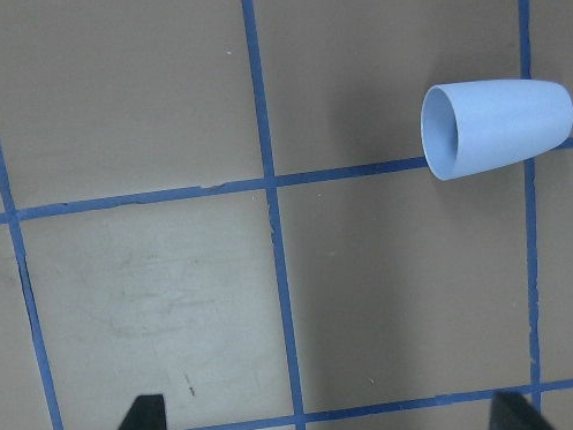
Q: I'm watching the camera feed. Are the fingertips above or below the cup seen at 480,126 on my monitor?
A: below
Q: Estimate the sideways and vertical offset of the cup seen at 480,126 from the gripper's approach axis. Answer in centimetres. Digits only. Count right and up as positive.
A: [12.9, 9.6]
